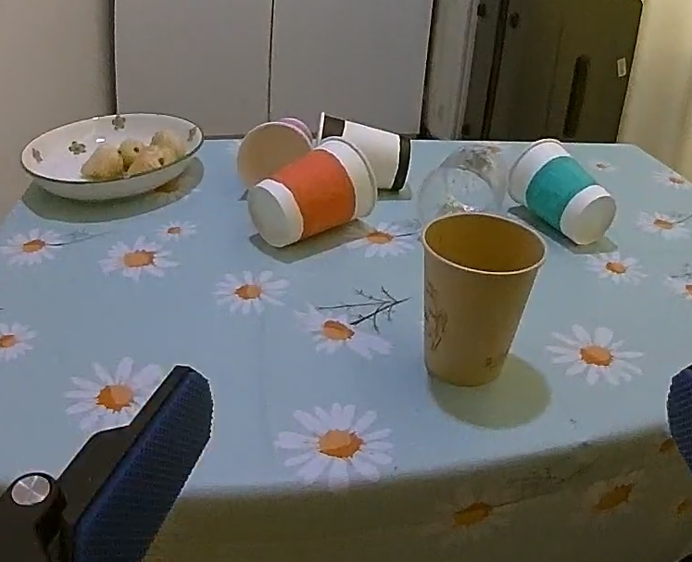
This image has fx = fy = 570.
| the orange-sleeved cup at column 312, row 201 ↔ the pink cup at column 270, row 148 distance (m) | 0.105 |
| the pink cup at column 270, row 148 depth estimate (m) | 0.526 |
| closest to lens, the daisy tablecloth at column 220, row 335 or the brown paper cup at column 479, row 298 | brown paper cup |
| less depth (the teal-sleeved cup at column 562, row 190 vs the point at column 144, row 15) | teal-sleeved cup at column 562, row 190 |
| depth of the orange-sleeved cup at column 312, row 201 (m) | 0.452 |
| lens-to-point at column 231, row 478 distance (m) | 0.276 |
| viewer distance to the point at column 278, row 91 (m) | 1.755 |
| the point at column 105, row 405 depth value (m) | 0.310 |
